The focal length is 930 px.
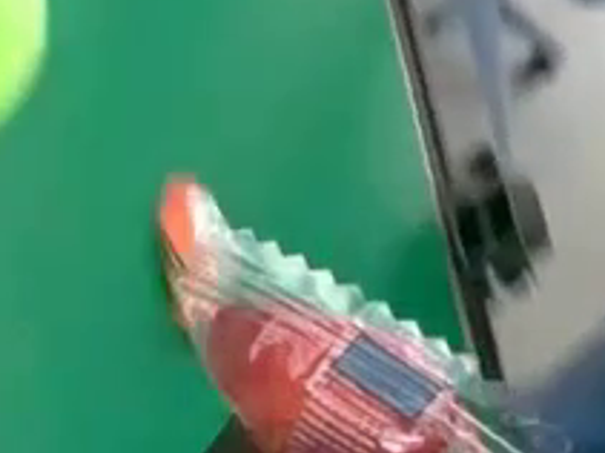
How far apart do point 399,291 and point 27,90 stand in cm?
22.9

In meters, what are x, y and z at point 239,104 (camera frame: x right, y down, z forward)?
(-0.036, -0.066, 0.515)

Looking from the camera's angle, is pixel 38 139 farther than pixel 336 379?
Yes

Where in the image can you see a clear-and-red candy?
[348, 408]

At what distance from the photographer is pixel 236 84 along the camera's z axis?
1.708ft

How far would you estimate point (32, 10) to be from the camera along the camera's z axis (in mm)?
318

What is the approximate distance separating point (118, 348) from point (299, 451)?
0.34m

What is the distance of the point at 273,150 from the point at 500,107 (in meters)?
1.50

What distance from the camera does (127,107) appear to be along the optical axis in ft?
1.55

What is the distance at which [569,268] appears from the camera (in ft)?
6.57

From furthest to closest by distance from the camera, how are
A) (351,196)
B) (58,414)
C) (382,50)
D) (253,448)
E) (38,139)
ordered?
(382,50)
(351,196)
(38,139)
(58,414)
(253,448)

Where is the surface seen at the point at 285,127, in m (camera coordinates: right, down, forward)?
(-0.011, -0.055, 0.528)

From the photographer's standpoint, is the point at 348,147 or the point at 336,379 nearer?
the point at 336,379

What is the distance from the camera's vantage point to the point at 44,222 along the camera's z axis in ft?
1.37

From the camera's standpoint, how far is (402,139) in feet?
1.90

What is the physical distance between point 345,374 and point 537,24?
6.953 ft

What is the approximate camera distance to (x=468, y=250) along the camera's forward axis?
0.55 metres

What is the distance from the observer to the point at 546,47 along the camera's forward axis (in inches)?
84.93
